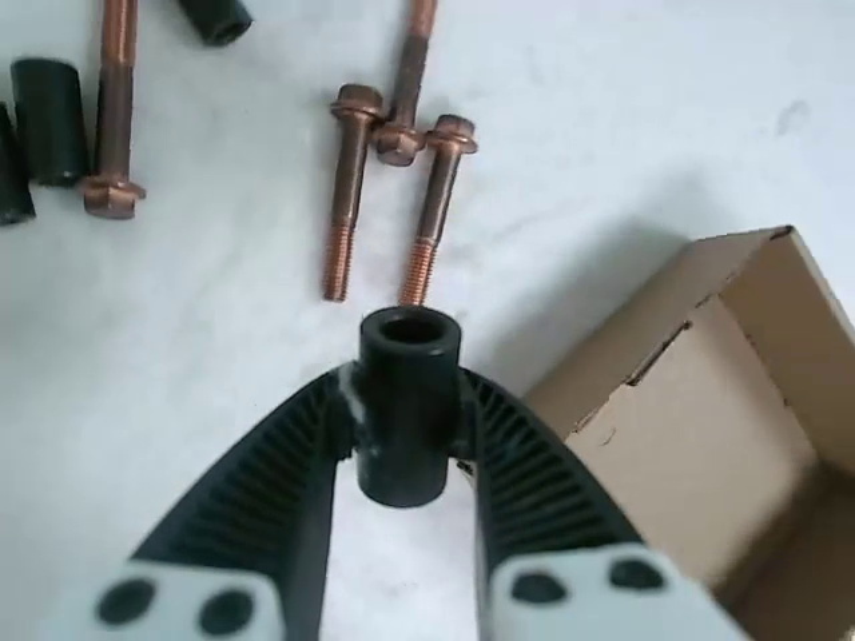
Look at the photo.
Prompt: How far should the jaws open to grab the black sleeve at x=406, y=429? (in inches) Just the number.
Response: 0.9

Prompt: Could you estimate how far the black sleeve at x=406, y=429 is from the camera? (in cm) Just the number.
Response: 11.5

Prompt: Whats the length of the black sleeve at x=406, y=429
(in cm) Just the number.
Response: 4.1

